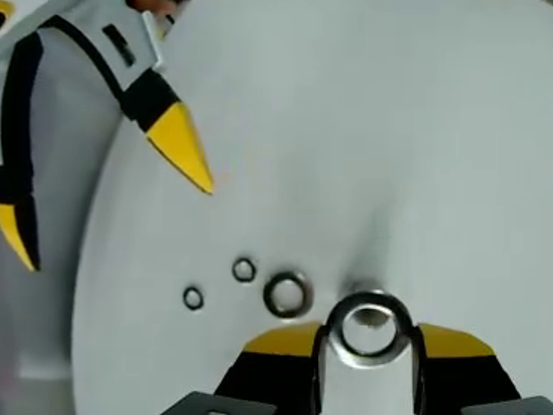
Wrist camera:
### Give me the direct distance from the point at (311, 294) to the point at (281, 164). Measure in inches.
4 inches

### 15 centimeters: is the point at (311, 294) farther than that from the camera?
Yes

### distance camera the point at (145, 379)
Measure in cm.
23 centimeters

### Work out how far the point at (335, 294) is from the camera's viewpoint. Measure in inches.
8 inches

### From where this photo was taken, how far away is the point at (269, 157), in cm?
23 centimeters

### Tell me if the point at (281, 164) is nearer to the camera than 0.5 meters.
Yes

